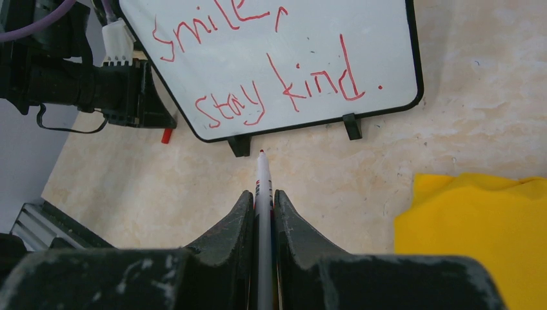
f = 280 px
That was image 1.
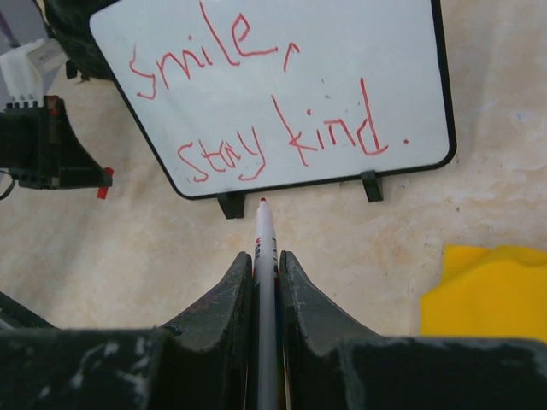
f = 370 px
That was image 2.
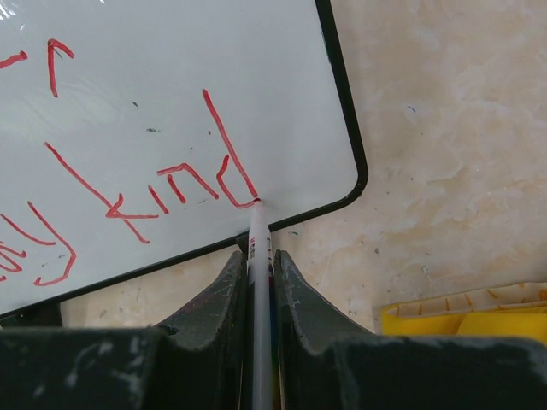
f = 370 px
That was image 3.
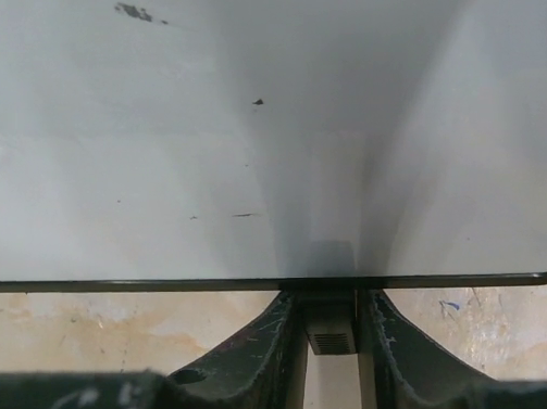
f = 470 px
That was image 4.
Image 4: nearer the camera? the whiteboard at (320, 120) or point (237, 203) The whiteboard at (320, 120).
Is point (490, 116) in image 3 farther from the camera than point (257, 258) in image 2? Yes.
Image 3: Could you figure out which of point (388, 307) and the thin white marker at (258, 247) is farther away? Point (388, 307).
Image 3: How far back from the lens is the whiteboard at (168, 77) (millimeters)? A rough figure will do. Approximately 155 mm.
